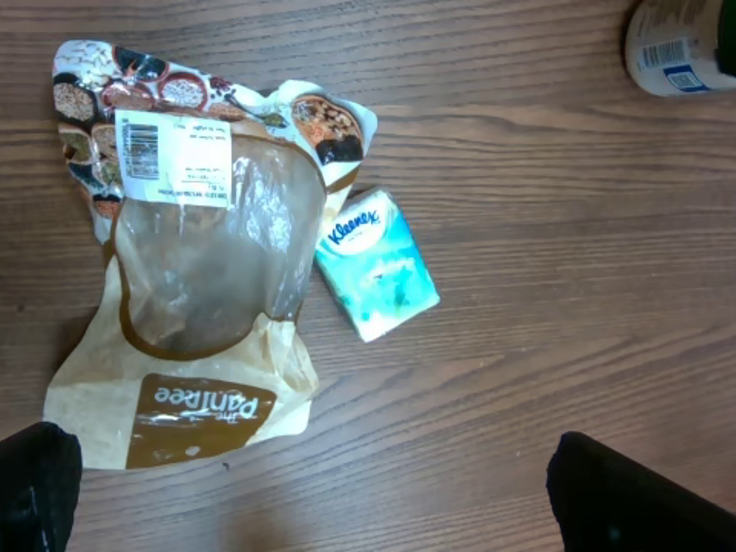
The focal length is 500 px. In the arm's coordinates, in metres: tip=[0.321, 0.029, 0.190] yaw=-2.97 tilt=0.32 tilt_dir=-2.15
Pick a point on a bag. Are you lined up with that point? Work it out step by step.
Bag: at (193, 292)
Going straight down, the gripper lands at: (238, 276)
Gap right in the picture ~ -0.021 m
Gap up in the picture ~ -0.009 m
Picture right, in the arm's axes = (cos(yaw), sin(yaw)) = (cos(-2.97), sin(-2.97)) = (-0.985, -0.171)
Picture up, in the arm's axes = (-sin(yaw), cos(yaw)) = (0.171, -0.985)
Move = gap right * picture right + gap up * picture up = -0.021 * (-0.985, -0.171) + (-0.009) * (0.171, -0.985) = (0.019, 0.012) m
Goal = tip + move = (0.321, 0.029) + (0.019, 0.012) = (0.340, 0.041) m
Distance to move = sqrt(0.019**2 + 0.012**2) = 0.022 m
Lined up (within 0.02 m)? 0.022 >= 0.02, so no
